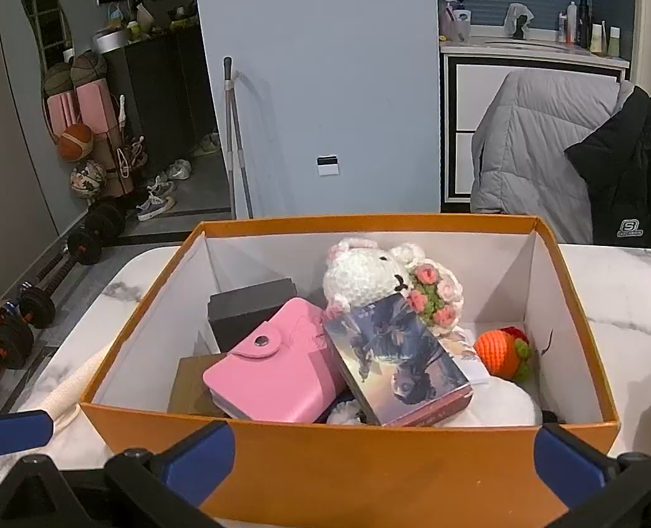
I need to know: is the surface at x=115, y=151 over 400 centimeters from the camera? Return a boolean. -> false
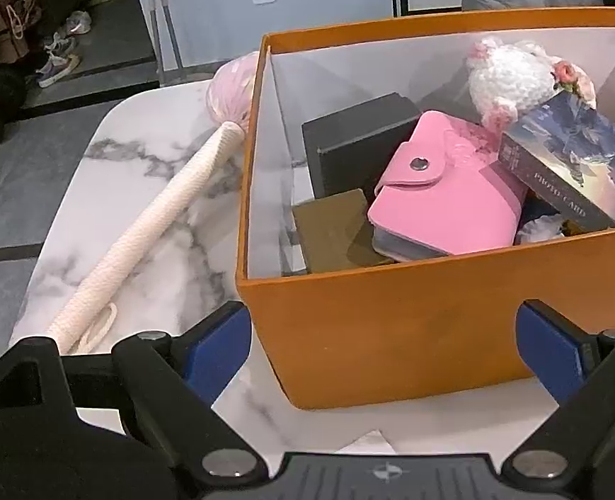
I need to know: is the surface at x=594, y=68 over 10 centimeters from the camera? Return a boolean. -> true
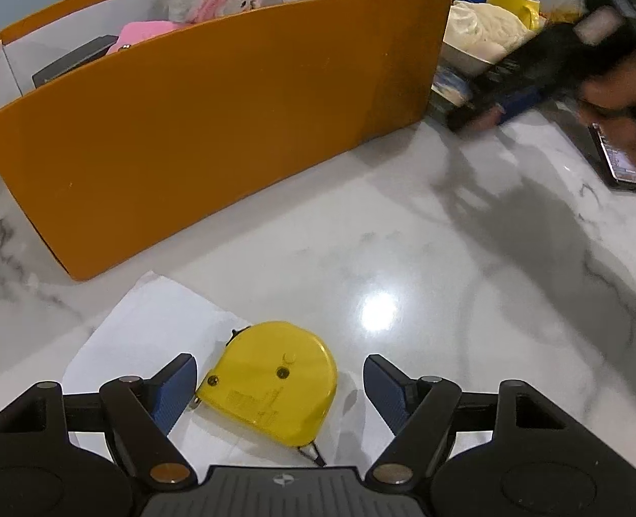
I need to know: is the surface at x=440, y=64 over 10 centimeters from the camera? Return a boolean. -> true
